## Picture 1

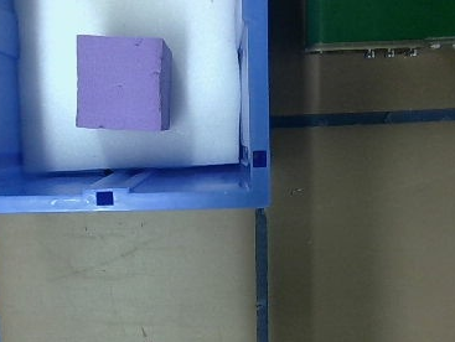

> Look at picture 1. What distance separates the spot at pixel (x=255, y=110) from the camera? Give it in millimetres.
Looks like 344 mm.
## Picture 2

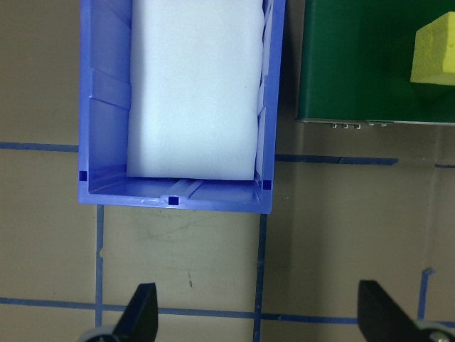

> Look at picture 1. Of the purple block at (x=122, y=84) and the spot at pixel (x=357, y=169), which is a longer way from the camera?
Looks like the spot at pixel (x=357, y=169).
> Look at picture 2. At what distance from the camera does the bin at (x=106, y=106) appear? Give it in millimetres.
Maybe 368 mm.
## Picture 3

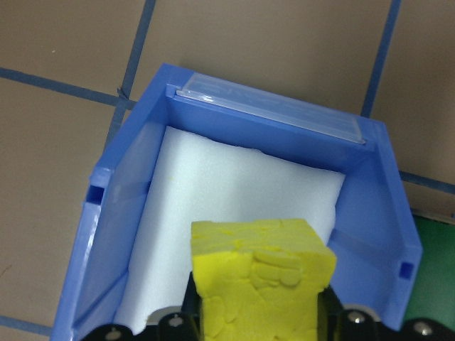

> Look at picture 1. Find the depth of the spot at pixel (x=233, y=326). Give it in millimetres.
Estimated at 493 mm.
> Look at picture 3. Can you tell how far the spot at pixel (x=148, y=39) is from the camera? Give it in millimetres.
Somewhere near 322 mm.
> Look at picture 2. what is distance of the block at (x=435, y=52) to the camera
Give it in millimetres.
325 mm, roughly.
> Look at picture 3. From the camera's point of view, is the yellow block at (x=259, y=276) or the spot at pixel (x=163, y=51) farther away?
The spot at pixel (x=163, y=51) is further.
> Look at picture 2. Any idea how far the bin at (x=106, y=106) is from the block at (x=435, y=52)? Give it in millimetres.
About 347 mm apart.
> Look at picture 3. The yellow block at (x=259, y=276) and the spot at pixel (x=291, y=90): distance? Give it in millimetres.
They're about 235 mm apart.
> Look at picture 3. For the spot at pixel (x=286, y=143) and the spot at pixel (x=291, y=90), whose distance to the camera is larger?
That would be the spot at pixel (x=291, y=90).
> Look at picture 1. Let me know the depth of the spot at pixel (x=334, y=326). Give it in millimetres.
Estimated at 493 mm.
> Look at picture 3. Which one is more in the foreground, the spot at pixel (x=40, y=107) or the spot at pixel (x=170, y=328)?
I'd say the spot at pixel (x=170, y=328).
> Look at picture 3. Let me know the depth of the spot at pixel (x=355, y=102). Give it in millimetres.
Somewhere near 329 mm.
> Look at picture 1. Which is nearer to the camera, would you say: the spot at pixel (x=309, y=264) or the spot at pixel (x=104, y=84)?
The spot at pixel (x=104, y=84), it seems.
